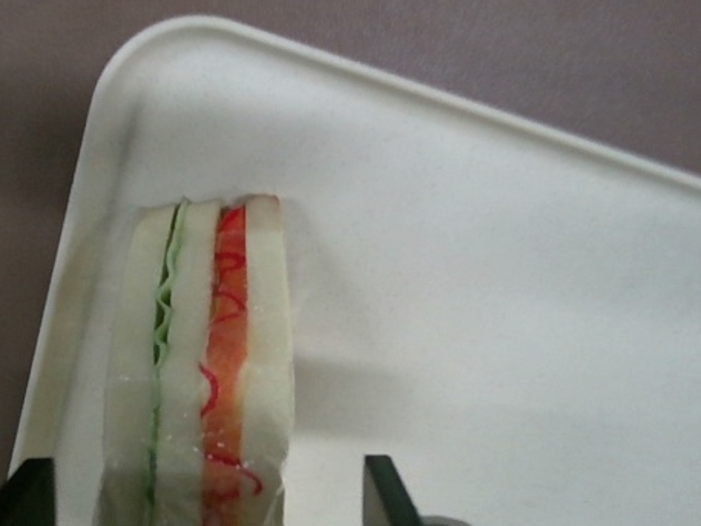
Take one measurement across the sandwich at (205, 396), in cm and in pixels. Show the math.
Actual size: about 5.1 cm
Opposite edges: (105, 392), (294, 400)
Apparent size = sqrt((294 - 105)^2 + (400 - 392)^2) = 189 px
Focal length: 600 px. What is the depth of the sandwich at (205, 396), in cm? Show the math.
Depth = focal length * actual size / apparent size = 600 * 5.1 / 189 = 16.2 cm
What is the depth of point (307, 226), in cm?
20.2
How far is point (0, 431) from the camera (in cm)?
22.0
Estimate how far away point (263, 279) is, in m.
0.181
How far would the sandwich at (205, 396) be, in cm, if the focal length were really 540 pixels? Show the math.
Depth = focal length * actual size / apparent size = 540 * 5.1 / 189 = 14.6 cm
